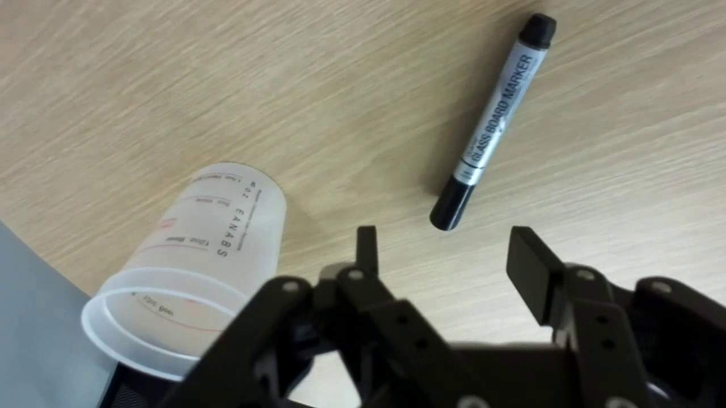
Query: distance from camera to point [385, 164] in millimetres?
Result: 266 millimeters
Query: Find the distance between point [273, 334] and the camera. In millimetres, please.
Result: 96 millimeters
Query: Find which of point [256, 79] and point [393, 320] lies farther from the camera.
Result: Point [256, 79]
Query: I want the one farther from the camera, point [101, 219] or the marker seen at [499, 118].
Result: Point [101, 219]
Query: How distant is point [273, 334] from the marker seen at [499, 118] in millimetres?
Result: 177 millimeters
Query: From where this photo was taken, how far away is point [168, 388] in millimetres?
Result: 894 millimeters
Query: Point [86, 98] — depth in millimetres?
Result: 244 millimeters
